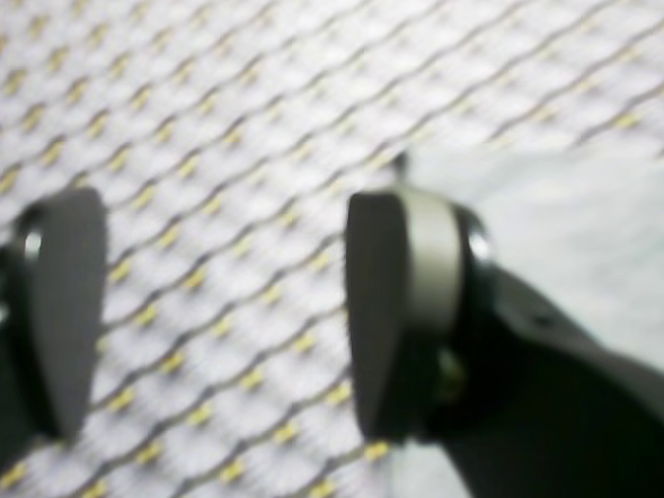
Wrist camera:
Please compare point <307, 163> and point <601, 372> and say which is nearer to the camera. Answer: point <601, 372>
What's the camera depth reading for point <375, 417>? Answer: approx. 0.096 m
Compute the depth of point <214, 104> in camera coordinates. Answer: approx. 0.326 m
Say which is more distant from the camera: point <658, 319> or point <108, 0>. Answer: point <108, 0>
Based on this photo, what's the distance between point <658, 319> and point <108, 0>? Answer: approx. 0.331 m
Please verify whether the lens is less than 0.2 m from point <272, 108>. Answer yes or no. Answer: no
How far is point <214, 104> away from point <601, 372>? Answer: approx. 0.287 m
